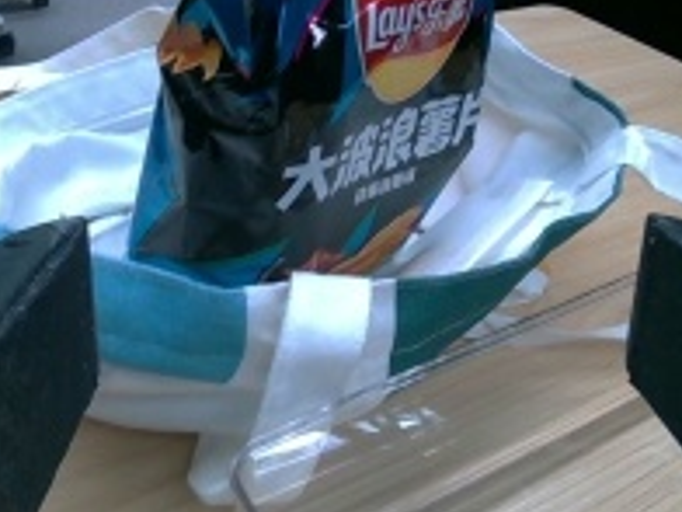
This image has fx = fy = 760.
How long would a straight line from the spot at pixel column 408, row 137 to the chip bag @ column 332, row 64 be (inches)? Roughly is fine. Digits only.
2

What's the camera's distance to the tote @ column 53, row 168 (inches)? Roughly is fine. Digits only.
14

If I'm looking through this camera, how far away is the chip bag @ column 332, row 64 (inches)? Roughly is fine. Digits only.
9

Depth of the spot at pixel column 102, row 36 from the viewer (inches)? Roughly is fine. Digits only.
20

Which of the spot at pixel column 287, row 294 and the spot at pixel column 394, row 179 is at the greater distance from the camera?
spot at pixel column 394, row 179

